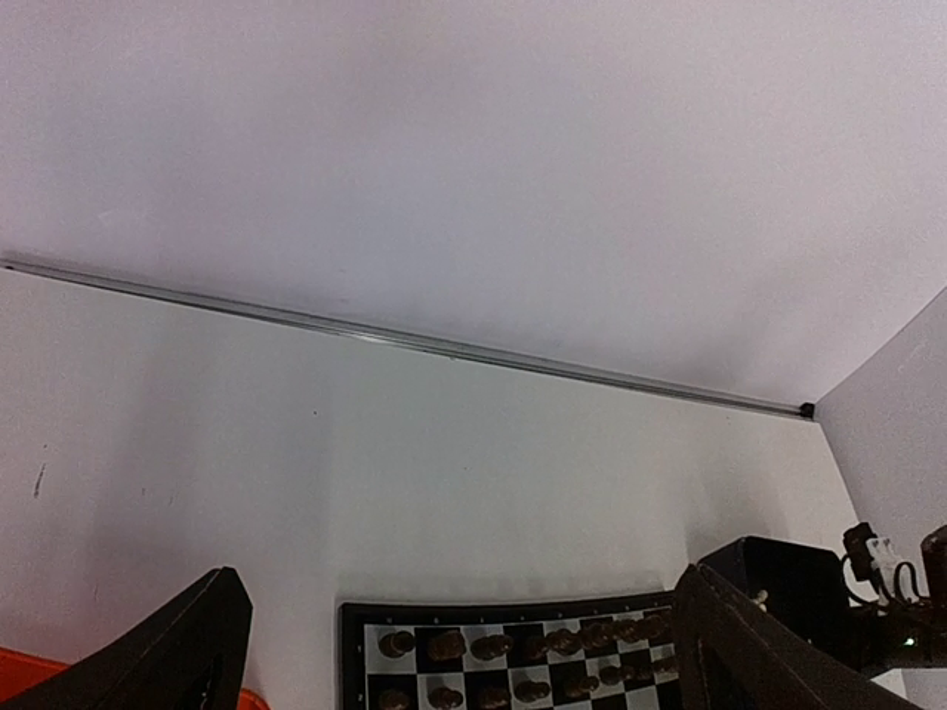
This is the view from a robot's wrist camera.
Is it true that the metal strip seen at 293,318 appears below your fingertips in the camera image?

No.

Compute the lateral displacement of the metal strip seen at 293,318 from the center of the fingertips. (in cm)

15.3 centimeters to the left.

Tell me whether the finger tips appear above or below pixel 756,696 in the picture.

Above.

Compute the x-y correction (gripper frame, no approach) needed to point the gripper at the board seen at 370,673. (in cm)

5.5 centimeters to the left and 20.6 centimeters down.

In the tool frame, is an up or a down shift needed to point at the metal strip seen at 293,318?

Down.

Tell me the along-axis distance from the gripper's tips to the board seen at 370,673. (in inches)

3.5 inches.

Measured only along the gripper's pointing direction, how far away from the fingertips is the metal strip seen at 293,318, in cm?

35.1 centimeters.

